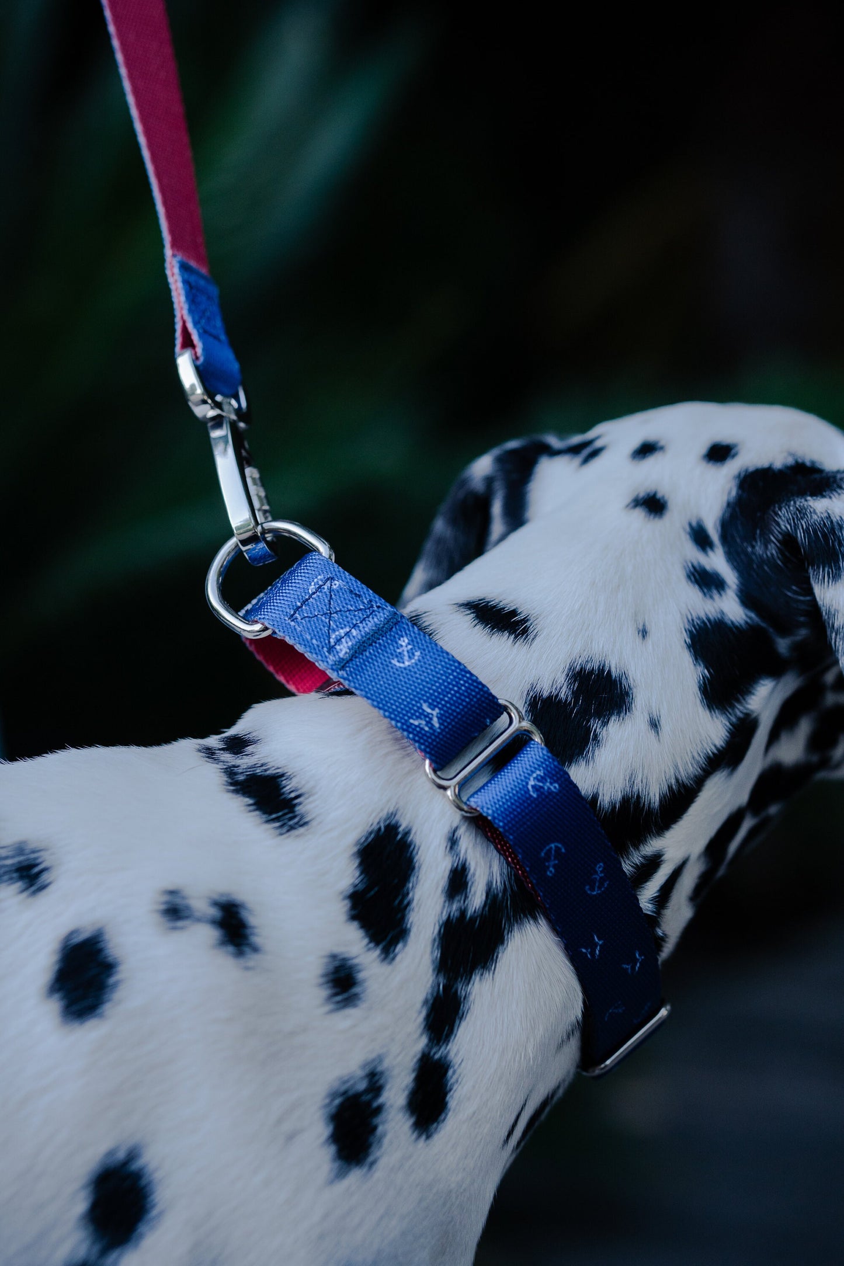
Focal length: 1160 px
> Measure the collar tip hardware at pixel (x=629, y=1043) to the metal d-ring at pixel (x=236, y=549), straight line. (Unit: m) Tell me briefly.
Just about 0.171 m.
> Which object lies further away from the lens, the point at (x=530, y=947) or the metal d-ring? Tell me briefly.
The farther one is the metal d-ring.
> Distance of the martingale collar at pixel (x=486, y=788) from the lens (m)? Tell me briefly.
The depth is 0.266 m.
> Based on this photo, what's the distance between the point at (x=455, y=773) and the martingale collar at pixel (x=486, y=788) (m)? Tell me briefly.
Somewhere around 0.008 m.
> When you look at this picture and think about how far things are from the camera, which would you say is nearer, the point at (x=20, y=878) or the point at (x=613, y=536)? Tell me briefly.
The point at (x=20, y=878), it seems.
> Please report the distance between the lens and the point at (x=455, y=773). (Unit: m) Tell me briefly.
It's roughly 0.267 m from the lens.
